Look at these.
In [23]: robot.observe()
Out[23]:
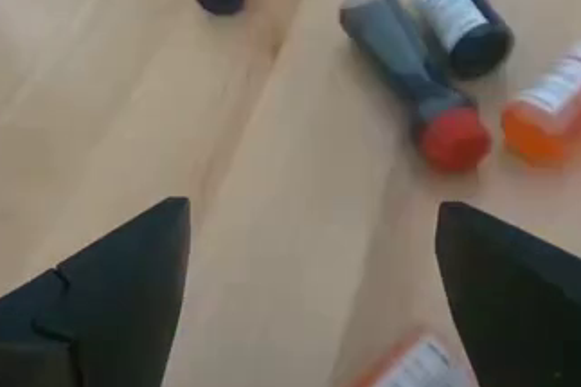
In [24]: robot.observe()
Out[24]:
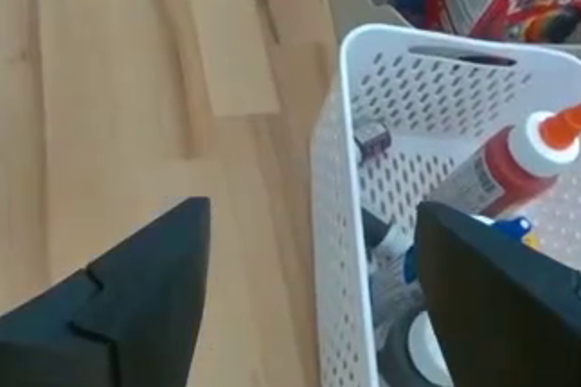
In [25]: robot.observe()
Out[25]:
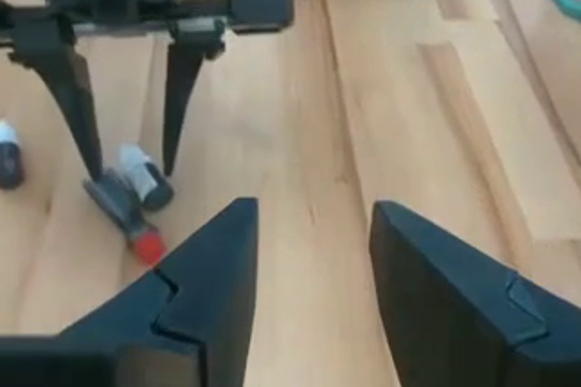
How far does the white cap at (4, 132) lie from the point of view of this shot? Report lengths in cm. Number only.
36.3
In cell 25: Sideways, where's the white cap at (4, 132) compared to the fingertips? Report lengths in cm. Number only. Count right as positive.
-17.7
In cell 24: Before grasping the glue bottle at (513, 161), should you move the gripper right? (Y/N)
Y
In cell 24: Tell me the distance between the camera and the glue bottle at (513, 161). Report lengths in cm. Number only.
26.8
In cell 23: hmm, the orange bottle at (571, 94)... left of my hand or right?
right
